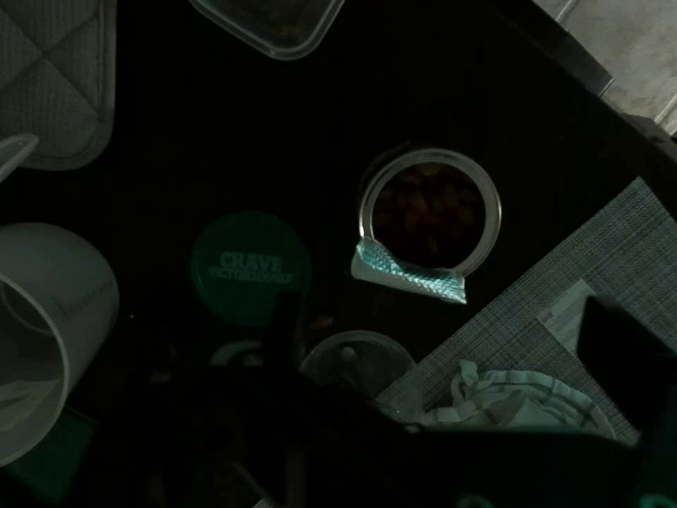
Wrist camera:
Of the spot at pixel (x=647, y=100) and the spot at pixel (x=587, y=273), which one is farther from the camera?
The spot at pixel (x=647, y=100)
how about the green lid, is it farther than 0.5 m from the camera
Yes or no?
No
Which is farther away in this picture, the spot at pixel (x=3, y=341) or the spot at pixel (x=4, y=54)?
The spot at pixel (x=3, y=341)
